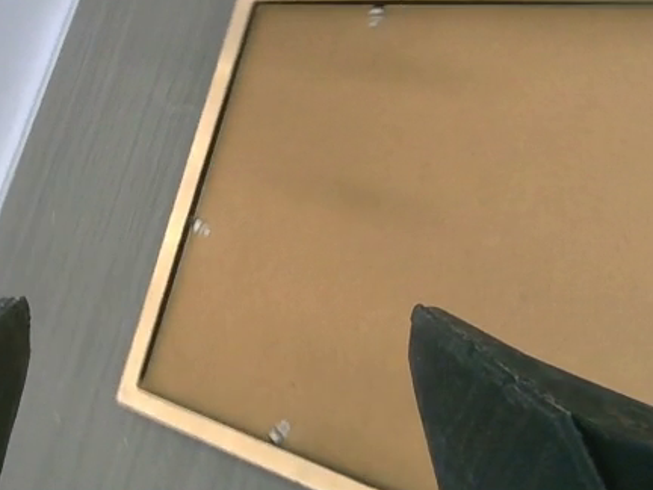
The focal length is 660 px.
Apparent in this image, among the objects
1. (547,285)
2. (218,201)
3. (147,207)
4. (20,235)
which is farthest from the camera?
(20,235)

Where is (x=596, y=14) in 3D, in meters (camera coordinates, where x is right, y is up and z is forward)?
(0.159, 0.138, 0.413)

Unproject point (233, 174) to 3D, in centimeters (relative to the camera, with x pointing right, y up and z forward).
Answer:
(-7.0, 5.2, 48.1)

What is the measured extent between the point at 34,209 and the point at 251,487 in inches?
12.60

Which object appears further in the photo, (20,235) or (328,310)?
(20,235)

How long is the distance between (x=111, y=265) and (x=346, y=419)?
0.23 metres

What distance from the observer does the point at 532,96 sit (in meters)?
0.41

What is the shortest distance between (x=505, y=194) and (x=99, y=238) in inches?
12.62

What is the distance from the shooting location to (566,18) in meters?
0.42

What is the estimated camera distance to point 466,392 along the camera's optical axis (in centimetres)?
11.9

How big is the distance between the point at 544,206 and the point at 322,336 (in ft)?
0.50

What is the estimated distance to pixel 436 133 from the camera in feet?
1.41

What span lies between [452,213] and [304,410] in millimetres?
153

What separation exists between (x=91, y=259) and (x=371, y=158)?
25.0 cm

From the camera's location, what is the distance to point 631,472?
74mm

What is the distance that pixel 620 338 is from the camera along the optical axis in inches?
14.61

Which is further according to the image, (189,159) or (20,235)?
(20,235)

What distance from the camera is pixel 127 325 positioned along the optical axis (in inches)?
19.54

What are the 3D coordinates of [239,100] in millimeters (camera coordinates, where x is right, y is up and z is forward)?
(-67, 110, 493)

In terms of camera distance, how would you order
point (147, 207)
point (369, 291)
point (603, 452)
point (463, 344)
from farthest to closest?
point (147, 207), point (369, 291), point (463, 344), point (603, 452)

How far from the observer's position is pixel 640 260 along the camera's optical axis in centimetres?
37.8

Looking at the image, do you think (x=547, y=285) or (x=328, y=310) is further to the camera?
(x=328, y=310)

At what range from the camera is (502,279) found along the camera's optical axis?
394mm
